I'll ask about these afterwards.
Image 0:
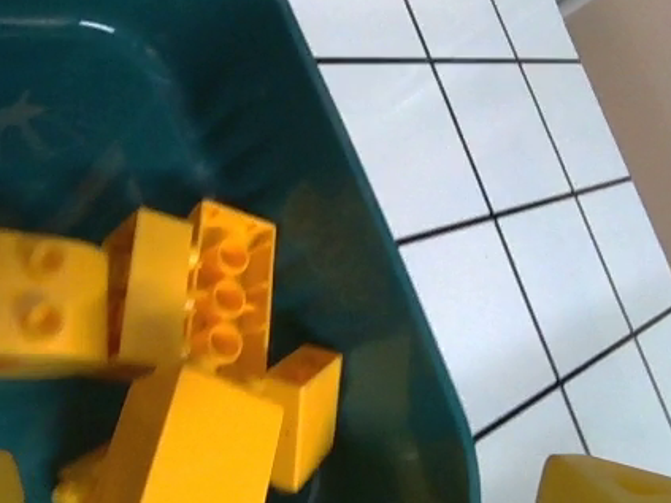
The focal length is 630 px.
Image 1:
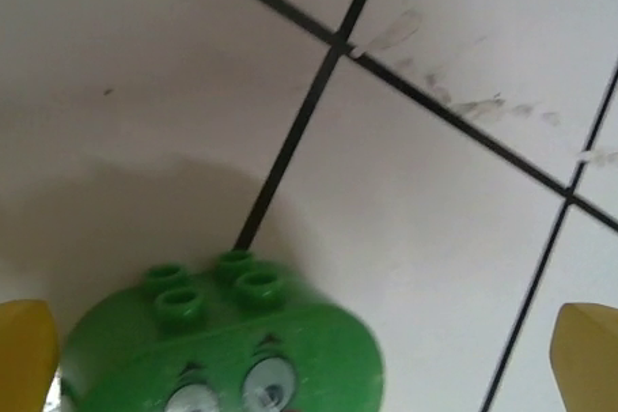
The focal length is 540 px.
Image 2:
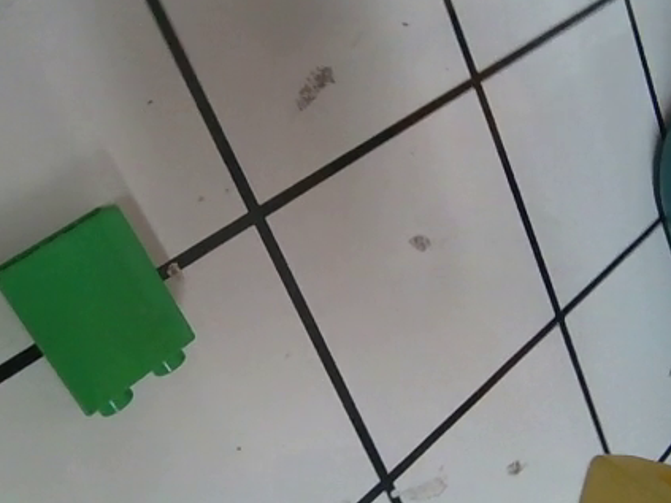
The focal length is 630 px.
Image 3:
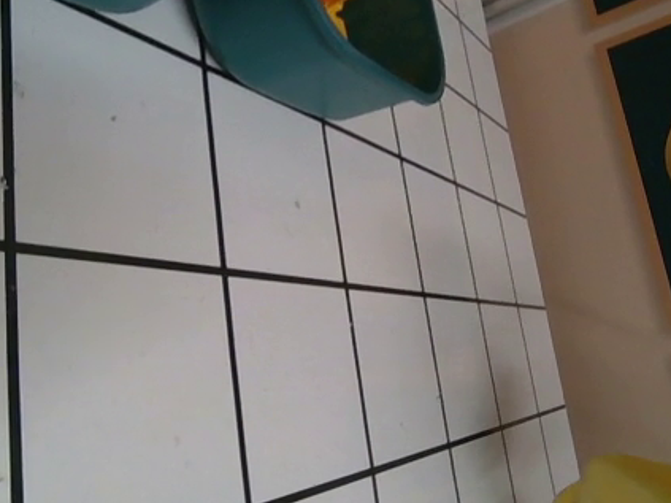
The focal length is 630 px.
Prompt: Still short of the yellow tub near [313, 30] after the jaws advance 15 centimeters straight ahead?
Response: Yep

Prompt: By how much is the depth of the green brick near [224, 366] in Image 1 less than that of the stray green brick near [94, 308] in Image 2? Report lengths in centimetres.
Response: 5.0

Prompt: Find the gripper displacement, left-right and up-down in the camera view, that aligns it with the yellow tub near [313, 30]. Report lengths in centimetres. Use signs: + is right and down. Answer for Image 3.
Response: +1.5, -4.0

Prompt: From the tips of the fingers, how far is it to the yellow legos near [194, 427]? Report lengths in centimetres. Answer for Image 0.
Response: 5.8

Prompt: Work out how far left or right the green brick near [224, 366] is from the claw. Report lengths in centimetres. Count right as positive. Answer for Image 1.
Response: -1.4

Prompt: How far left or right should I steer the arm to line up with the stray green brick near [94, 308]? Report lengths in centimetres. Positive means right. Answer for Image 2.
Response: -4.2

